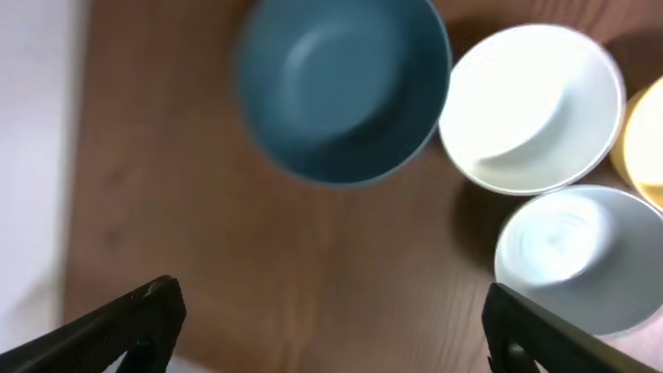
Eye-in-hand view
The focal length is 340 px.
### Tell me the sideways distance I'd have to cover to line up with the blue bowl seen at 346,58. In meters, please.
Right 0.015 m

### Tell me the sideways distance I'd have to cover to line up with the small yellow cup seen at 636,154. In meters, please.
Right 0.238 m

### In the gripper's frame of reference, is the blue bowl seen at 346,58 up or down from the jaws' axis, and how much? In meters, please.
Up 0.049 m

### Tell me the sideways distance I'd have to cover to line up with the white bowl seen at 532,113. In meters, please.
Right 0.166 m

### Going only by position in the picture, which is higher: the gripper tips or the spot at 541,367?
The gripper tips

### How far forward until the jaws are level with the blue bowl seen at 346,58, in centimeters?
25.2 cm

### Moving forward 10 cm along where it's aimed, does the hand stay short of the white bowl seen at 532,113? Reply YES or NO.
YES

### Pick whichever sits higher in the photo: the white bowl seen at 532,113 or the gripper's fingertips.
The white bowl seen at 532,113

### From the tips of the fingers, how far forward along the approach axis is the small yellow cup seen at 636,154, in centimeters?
17.5 cm

